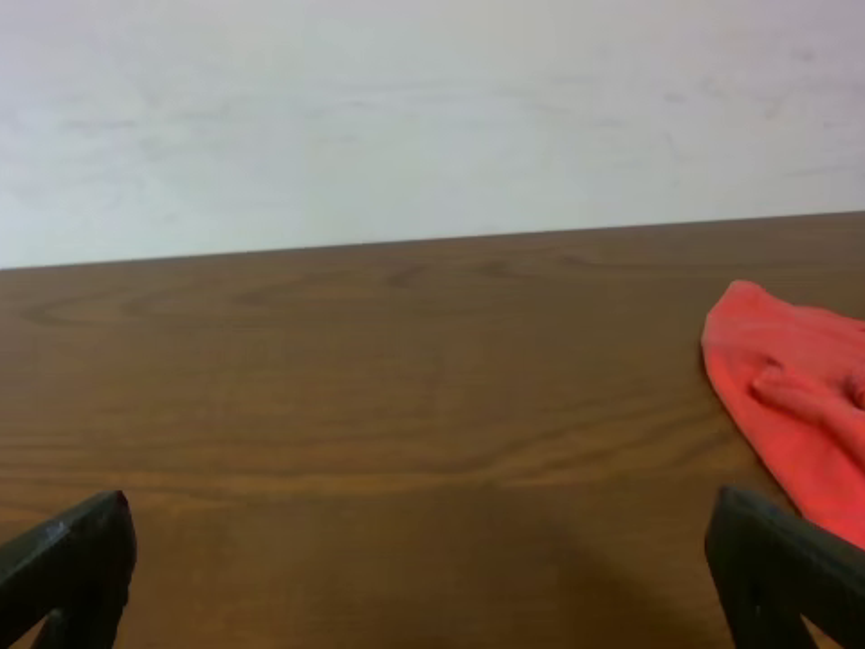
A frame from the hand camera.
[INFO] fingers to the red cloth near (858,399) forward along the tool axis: 9.4 inches.
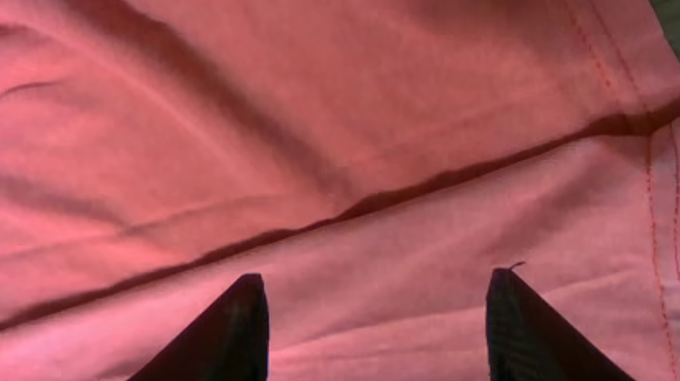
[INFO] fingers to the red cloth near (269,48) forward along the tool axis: 3.6 inches.
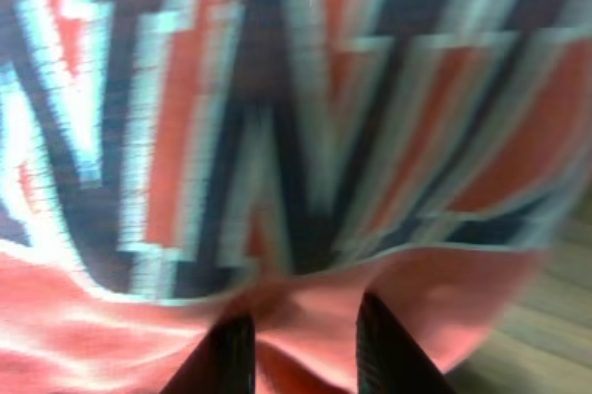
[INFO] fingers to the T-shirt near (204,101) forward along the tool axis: 0.7 inches.
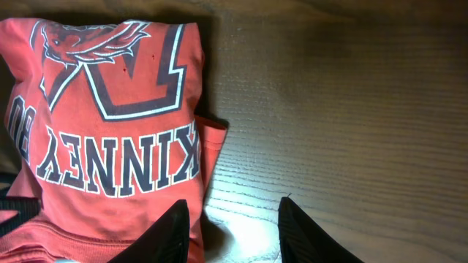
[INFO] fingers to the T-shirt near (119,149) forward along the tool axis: 3.2 inches.
